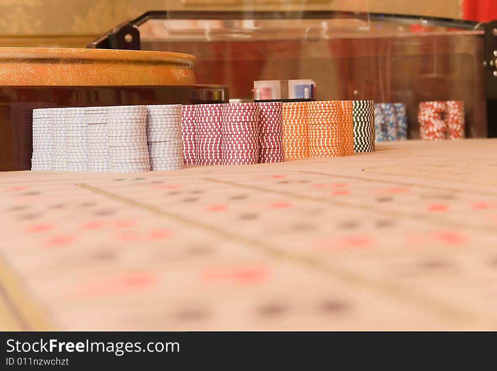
Between the orange casino chip stack at (x=325, y=129) and the red casino chip stack at (x=270, y=132), what's the distance?
Answer:
0.11 m
As seen in the photo, which lies farther from the camera: the orange casino chip stack at (x=325, y=129) or point (x=384, y=20)?
Answer:
point (x=384, y=20)
Camera distance of the red casino chip stack at (x=270, y=132)?
Answer:
1.17 m
